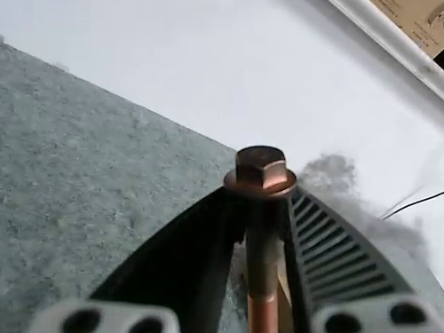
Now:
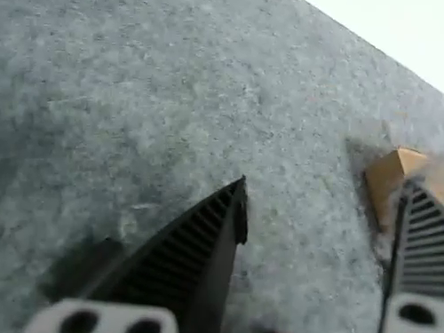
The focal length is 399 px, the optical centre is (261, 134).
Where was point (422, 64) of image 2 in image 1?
hidden
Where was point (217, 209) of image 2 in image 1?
on the gripper
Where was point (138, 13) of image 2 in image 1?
out of view
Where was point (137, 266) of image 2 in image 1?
on the gripper
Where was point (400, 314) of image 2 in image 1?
on the gripper
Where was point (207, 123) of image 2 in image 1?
[74, 257]
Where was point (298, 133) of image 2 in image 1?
hidden
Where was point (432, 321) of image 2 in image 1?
on the gripper
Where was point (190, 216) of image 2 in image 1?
on the gripper
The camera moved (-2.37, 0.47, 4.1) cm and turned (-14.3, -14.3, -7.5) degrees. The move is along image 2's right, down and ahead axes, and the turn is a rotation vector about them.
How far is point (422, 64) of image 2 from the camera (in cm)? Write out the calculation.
In image 1: hidden, so can't triangulate
Depth: about 54.4 cm
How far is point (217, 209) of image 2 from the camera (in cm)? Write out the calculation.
In image 1: it moves with the camera, so can't triangulate
Depth: about 12.0 cm
